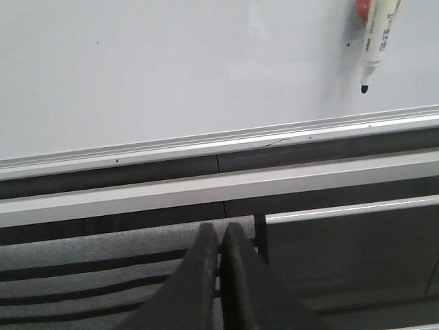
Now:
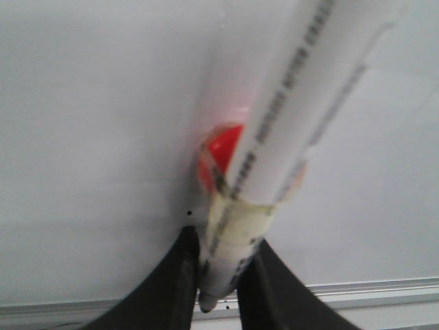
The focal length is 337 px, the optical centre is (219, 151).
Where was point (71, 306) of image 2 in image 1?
[284, 129]
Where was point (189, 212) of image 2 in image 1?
[348, 44]
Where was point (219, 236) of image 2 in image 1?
[374, 18]
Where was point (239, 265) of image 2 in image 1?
[383, 35]
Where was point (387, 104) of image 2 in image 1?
out of view
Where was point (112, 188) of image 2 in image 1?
[314, 32]
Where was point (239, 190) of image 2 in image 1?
out of view
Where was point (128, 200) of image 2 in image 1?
[320, 39]
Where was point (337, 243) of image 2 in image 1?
[429, 58]
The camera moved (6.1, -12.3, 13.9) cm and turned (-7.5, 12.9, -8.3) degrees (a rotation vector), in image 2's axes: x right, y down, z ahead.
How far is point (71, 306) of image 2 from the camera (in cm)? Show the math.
Same point in image 1: (284, 129)
Lens distortion: small
Without the rotation = (284, 129) rotated by (7.5, -12.9, 8.3) degrees = (214, 89)
Shift in y = 89 - 306 = -217 px
Pixels from centre = 89 - 151 = -62 px
Depth = (focal length · move down - pixels from centre · move ahead) / shift = (337 · (-12.3) - (-62) · 13.9) / (-217) = (-4145.1 - (-861.8)) / (-217) = -3283.3 / (-217) = 15.1 cm
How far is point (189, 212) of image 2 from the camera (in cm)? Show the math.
Same point in image 1: (348, 44)
Lens distortion: small
Without the rotation = (348, 44) rotated by (7.5, -12.9, 8.3) degrees = (287, 16)
Shift in y = 16 - 212 = -196 px
Pixels from centre = 16 - 151 = -135 px
Depth = (focal length · move down - pixels from centre · move ahead) / shift = (337 · (-12.3) - (-135) · 13.9) / (-196) = (-4145.1 - (-1876.5)) / (-196) = -2268.6 / (-196) = 11.6 cm
